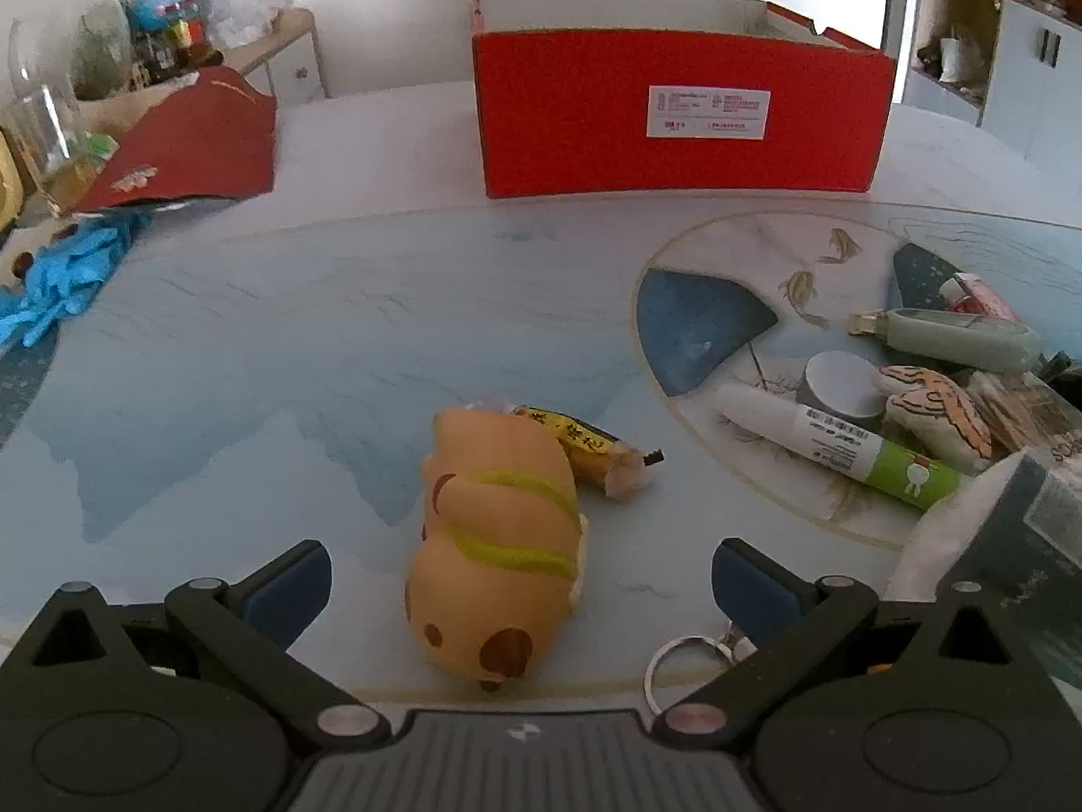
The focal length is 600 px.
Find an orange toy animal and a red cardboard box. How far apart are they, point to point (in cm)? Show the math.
Orange toy animal: at (495, 567), depth ≈ 13.9 cm
Red cardboard box: at (597, 88), depth ≈ 30.8 cm
Offset across the image ≈ 22.7 cm
Depth offset = 30.8 − 13.9 = 16.9 cm
Distance = √(offset across the image² + depth offset²) = √(22.7² + 16.9²) = 28.3 cm
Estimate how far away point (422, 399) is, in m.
0.245
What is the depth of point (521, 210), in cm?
35.2
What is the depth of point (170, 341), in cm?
28.9
